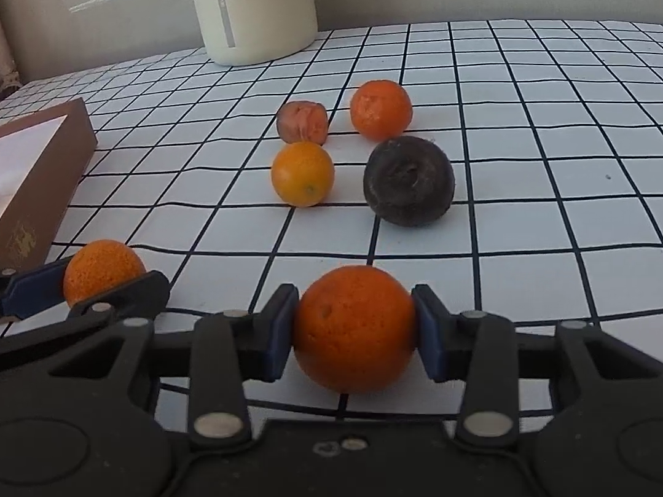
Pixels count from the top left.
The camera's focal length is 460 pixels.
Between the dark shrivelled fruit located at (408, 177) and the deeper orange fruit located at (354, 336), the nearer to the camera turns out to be the deeper orange fruit.
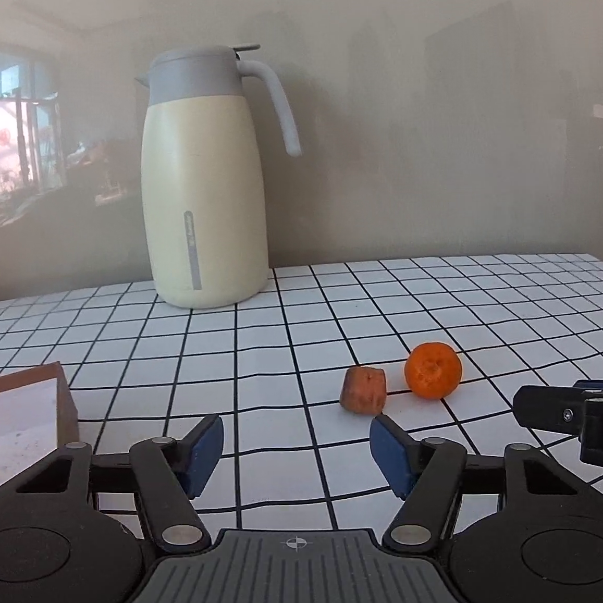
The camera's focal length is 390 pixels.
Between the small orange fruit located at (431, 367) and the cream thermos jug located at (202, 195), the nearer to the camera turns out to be the small orange fruit.
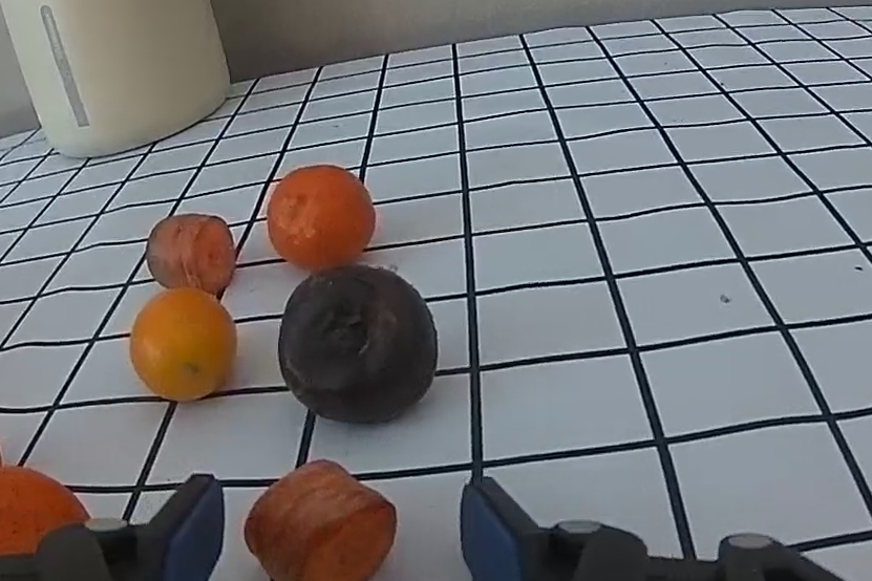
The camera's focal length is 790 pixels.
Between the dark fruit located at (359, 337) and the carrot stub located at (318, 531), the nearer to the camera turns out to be the carrot stub.
